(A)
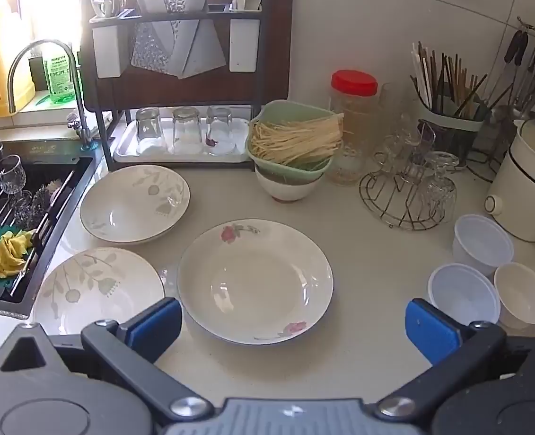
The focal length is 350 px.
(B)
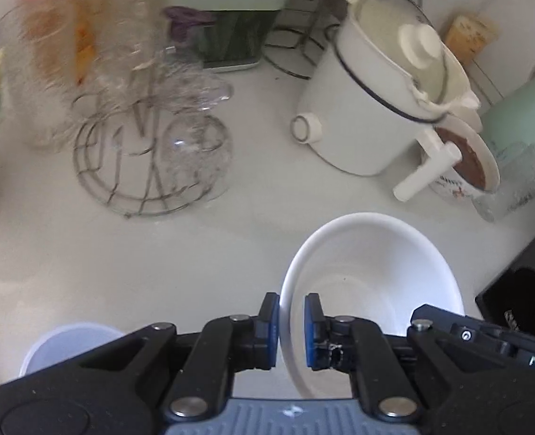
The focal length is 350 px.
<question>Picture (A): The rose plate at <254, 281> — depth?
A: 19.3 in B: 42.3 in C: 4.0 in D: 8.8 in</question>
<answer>A</answer>
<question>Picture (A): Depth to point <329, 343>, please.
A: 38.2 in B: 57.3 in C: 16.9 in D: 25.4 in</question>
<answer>C</answer>
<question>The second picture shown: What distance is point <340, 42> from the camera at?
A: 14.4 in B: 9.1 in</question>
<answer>A</answer>
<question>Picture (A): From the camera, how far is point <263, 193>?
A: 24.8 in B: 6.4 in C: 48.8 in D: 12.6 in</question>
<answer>A</answer>
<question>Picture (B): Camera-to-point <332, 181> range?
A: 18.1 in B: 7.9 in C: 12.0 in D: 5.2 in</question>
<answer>A</answer>
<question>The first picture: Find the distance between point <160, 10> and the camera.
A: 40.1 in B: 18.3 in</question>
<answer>B</answer>
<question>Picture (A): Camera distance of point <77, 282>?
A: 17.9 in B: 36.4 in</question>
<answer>A</answer>
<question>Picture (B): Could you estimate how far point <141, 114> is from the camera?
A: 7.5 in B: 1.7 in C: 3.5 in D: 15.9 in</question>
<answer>D</answer>
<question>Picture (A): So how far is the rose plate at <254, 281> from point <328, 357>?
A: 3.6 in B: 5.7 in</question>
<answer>B</answer>
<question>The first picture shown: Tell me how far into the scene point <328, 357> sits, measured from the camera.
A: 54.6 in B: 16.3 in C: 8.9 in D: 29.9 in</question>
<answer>B</answer>
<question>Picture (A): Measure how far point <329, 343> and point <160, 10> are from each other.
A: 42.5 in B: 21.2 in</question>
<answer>B</answer>
